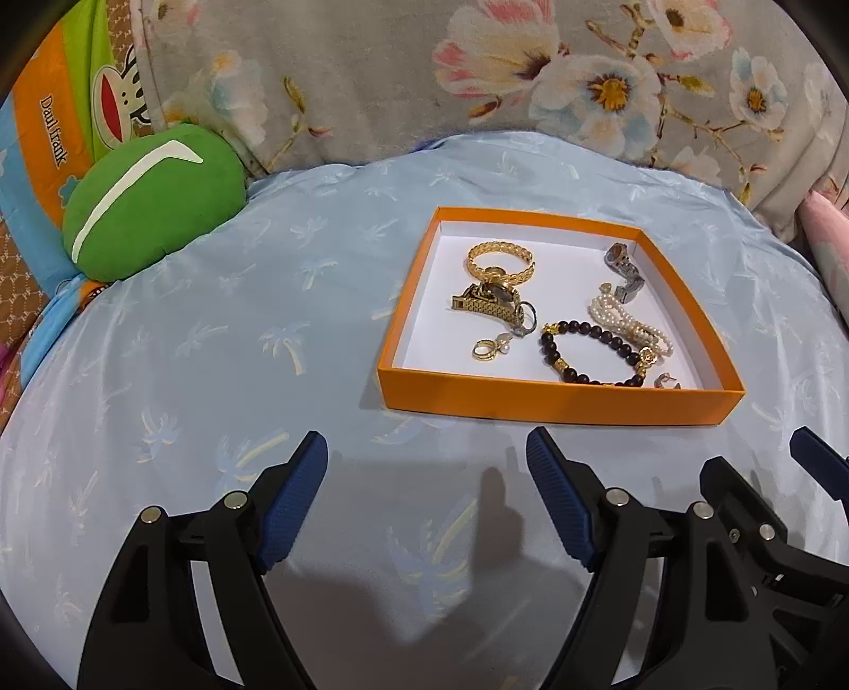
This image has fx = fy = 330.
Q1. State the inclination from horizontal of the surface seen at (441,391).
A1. 88°

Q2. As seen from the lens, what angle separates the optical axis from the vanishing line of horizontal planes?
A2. 44°

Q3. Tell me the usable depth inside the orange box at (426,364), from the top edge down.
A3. 1.2 inches

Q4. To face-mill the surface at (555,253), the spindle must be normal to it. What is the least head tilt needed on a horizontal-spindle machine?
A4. 86°

